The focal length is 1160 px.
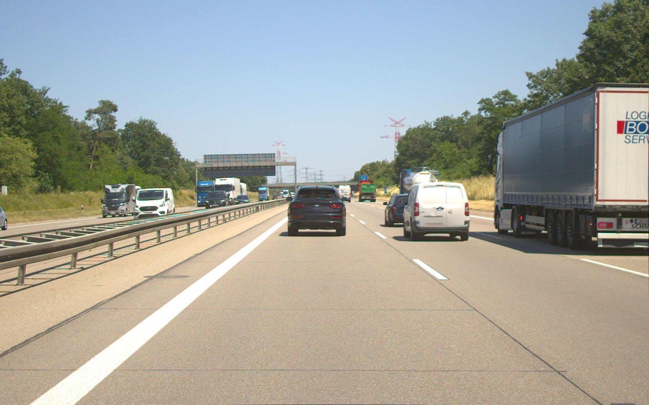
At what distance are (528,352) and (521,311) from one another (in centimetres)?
396

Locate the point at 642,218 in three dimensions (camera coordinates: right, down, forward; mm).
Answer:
(8255, 517, 29889)

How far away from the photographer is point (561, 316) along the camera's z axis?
1433cm

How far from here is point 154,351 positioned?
1106 cm

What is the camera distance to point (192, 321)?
13.5 metres

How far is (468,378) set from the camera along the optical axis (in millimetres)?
9548

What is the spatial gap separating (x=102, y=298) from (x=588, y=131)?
54.3 ft

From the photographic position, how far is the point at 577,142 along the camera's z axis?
3046 centimetres

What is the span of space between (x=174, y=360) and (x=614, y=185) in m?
17.9

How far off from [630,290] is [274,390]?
34.2ft

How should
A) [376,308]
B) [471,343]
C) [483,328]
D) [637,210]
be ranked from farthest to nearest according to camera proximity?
[637,210] → [376,308] → [483,328] → [471,343]

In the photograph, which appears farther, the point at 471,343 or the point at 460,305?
the point at 460,305

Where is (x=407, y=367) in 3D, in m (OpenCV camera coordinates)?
(0.74, 1.47, 10.11)

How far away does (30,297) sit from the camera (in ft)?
54.9

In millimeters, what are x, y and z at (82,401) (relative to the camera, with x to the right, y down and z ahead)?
(-1745, 1476, 8441)

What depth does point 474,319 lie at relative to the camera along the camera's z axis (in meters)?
13.9

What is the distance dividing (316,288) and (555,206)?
17331mm

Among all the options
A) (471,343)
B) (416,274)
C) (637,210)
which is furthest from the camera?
(637,210)

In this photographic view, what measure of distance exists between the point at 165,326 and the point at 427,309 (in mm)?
3696

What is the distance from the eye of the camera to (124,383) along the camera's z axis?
9195mm

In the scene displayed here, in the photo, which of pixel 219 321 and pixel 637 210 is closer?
pixel 219 321

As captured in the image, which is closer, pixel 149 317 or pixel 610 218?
pixel 149 317

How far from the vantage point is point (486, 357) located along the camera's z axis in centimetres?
1072
